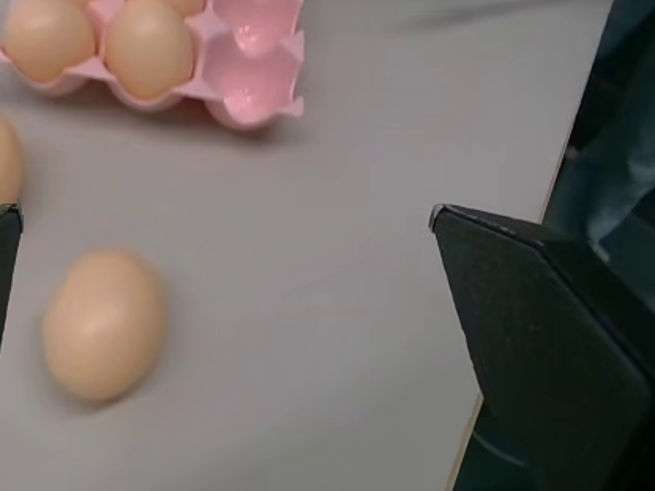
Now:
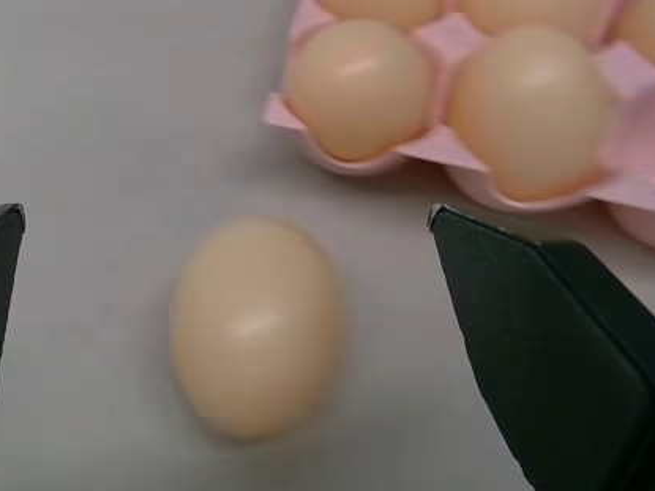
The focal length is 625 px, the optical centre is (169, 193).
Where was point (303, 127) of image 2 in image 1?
[9, 60]
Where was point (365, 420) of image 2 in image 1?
[42, 219]
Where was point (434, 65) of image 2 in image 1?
[98, 22]
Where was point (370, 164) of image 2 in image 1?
[56, 83]
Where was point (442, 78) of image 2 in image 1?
[103, 30]
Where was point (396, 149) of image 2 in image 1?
[65, 69]
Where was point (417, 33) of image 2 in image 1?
[90, 4]
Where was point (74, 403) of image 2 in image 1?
out of view
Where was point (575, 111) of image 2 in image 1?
[164, 44]
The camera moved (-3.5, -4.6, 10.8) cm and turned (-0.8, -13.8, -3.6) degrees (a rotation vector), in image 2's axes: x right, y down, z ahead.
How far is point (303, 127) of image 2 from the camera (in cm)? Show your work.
Match in image 1: (9, 60)
Lens distortion: small
Without the rotation = (9, 60) rotated by (0.8, 13.8, 3.6) degrees = (171, 50)
Parallax in x = 171 − 303 = -132 px
Pixels from centre = 171 − 169 = 2 px
Depth = (focal length × move right − pixels from centre × move ahead) ÷ parallax = (625 × (-3.5) − 2 × 10.8) ÷ (-132) = (-2187.5 − 21.6) ÷ (-132) = -2209.1 ÷ (-132) = 16.7 cm
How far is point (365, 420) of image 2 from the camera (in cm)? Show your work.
Match in image 1: (42, 219)
Lens distortion: small
Without the rotation = (42, 219) rotated by (0.8, 13.8, 3.6) degrees = (193, 207)
Parallax in y = 207 − 420 = -213 px
Pixels from centre = 207 − 193 = 14 px
Depth = (focal length × move down − pixels from centre × move ahead) ÷ parallax = (625 × (-4.6) − 14 × 10.8) ÷ (-213) = (-2875 − 151.2) ÷ (-213) = -3026.2 ÷ (-213) = 14.2 cm
